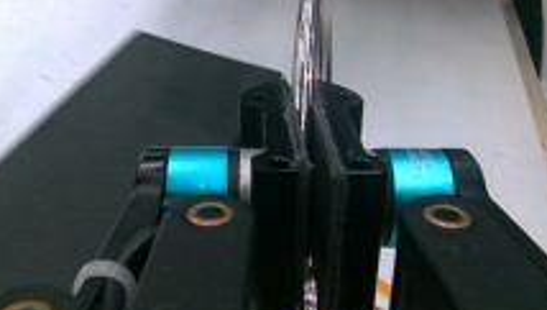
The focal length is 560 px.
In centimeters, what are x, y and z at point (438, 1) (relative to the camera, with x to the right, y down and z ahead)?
(9.7, -9.1, 32.6)

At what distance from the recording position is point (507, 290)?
63 mm

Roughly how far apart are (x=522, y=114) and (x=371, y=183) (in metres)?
0.204

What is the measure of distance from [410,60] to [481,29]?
4.9cm

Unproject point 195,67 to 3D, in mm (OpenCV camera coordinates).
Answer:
(-38, -42, 262)

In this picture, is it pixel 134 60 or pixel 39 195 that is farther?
pixel 134 60

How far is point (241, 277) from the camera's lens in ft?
0.211

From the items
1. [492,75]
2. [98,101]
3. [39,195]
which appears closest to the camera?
[39,195]

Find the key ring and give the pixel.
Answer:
[313,34]

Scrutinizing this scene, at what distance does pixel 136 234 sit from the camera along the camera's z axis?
0.080m

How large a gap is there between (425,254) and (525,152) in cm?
19.6

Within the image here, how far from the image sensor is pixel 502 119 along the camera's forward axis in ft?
0.845

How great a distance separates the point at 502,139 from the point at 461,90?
1.36 inches

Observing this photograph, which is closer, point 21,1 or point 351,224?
point 351,224

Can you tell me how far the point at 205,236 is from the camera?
0.071m

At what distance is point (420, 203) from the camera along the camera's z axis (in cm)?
7.9

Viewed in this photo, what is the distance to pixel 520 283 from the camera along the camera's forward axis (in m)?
0.064

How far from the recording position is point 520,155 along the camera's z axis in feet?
0.797
